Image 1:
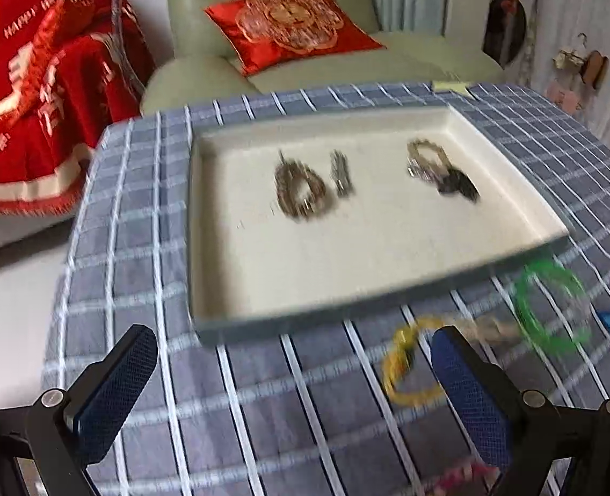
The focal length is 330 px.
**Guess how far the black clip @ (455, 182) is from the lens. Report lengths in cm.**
Approx. 26.9 cm

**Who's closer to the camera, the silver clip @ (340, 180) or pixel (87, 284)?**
Pixel (87, 284)

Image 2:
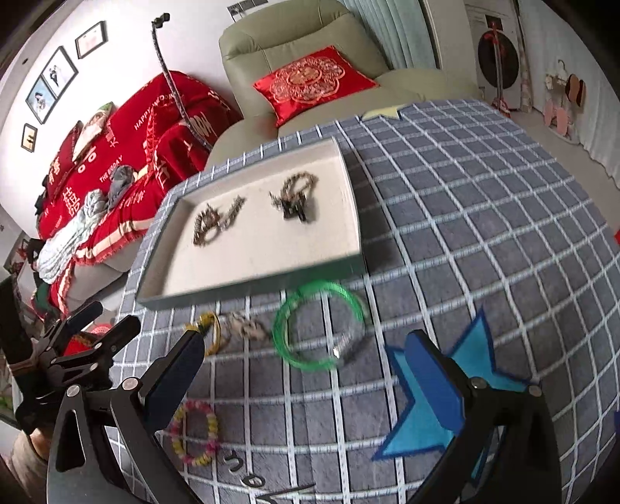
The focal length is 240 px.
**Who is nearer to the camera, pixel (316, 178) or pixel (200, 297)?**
Pixel (200, 297)

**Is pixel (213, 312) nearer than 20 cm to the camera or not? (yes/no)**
No

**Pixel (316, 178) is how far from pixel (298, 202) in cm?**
Approx. 6.6 cm

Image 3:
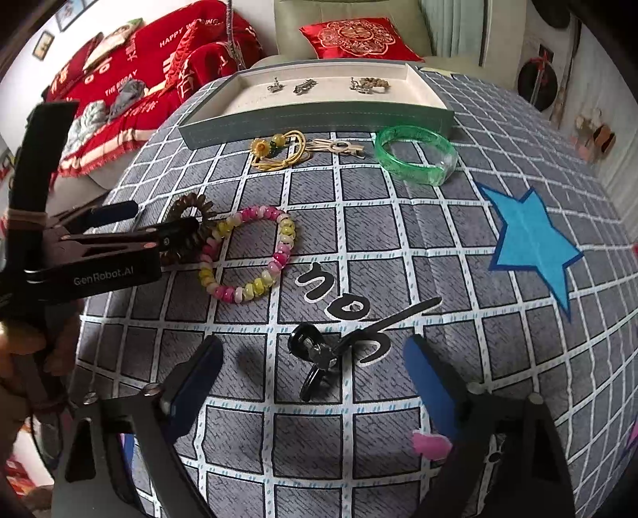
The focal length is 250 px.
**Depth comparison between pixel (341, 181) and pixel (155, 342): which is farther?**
Pixel (341, 181)

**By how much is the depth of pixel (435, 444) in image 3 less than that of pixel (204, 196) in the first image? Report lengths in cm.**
18.6 cm

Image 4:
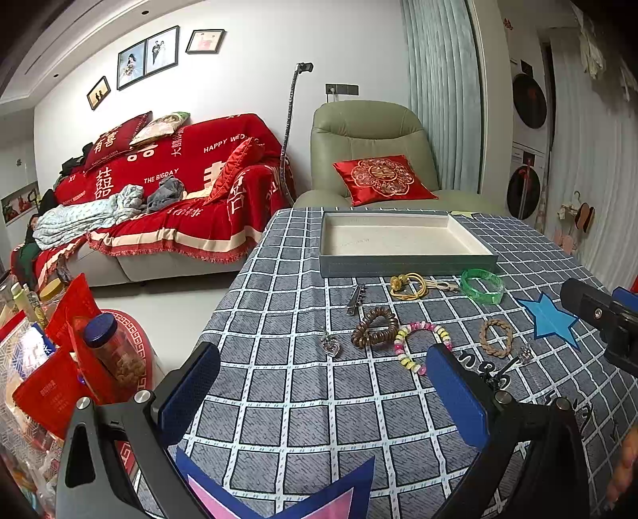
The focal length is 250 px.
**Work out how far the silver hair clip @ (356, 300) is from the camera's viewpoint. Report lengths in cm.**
Approx. 29.7 cm

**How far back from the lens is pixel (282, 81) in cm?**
Approx. 143.4 cm

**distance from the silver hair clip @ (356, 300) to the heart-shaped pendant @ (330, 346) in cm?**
Approx. 7.6 cm

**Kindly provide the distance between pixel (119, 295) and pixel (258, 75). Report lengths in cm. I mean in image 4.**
Approx. 188.6 cm

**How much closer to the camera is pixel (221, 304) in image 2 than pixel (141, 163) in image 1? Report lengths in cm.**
7.0 cm

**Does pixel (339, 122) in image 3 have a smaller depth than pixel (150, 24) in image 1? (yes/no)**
Yes

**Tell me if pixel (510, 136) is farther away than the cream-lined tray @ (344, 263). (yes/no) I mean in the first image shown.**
Yes

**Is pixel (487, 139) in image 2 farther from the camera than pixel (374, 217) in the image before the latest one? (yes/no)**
Yes

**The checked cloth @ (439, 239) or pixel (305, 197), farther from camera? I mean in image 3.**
Pixel (305, 197)

